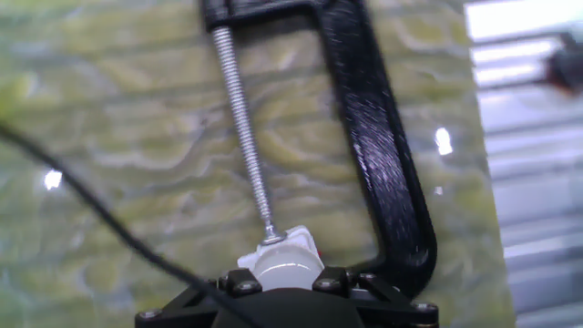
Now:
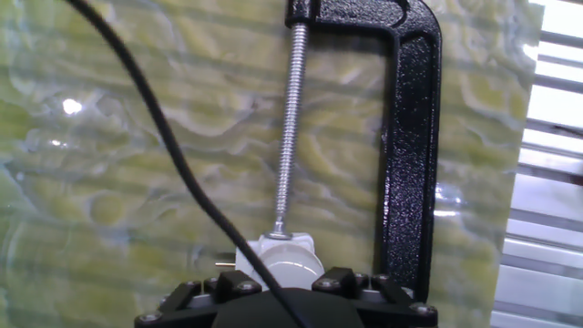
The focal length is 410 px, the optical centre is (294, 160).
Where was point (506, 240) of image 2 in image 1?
[490, 163]
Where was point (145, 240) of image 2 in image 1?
[147, 291]
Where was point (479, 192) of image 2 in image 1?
[449, 127]
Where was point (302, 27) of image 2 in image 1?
[223, 30]
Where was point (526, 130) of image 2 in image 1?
[474, 52]
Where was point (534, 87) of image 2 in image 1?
[467, 7]
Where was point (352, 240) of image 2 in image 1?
[345, 217]
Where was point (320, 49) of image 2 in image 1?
[248, 44]
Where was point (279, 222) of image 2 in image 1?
[269, 226]
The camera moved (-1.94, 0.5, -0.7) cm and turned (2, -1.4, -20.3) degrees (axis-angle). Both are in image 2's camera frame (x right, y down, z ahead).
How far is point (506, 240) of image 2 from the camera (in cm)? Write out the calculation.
Same point in image 1: (490, 163)
Lens distortion: small
Corrected for the turn = (490, 163) rotated by (-2, 1.4, 20.3) degrees = (487, 248)
Disparity in x = 487 − 506 = -19 px
Pixels from centre = 487 − 294 = 193 px
Depth = (focal length × move right − pixels from centre × move ahead) ÷ disparity = (410 × (-1.94) − 193 × (-0.7)) ÷ (-19) = (-795.4 − (-135.1)) ÷ (-19) = -660.3 ÷ (-19) = 34.8 cm
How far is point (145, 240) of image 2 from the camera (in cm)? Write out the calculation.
Same point in image 1: (147, 291)
Lens distortion: small
Corrected for the turn = (147, 291) rotated by (-2, 1.4, 20.3) degrees = (118, 248)
Disparity in x = 118 − 145 = -27 px
Pixels from centre = 118 − 294 = -176 px
Depth = (focal length × move right − pixels from centre × move ahead) ÷ disparity = (410 × (-1.94) − (-176) × (-0.7)) ÷ (-27) = (-795.4 − 123.2) ÷ (-27) = -918.6 ÷ (-27) = 34.0 cm
